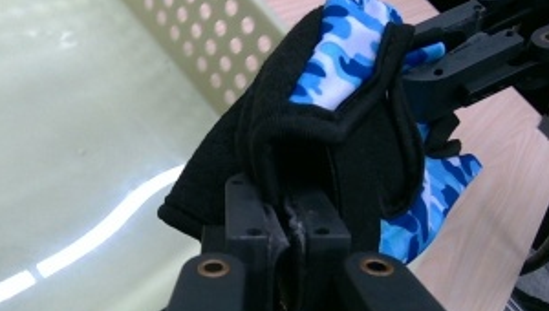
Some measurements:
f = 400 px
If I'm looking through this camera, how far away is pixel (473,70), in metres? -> 0.139 m
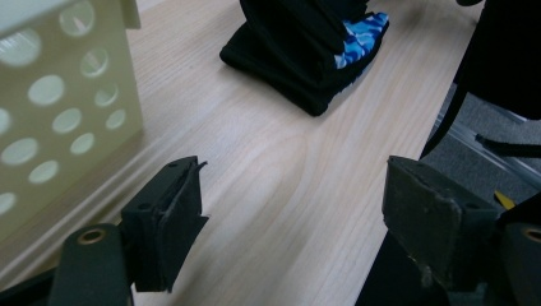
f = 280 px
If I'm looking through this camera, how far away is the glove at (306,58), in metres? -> 0.160 m
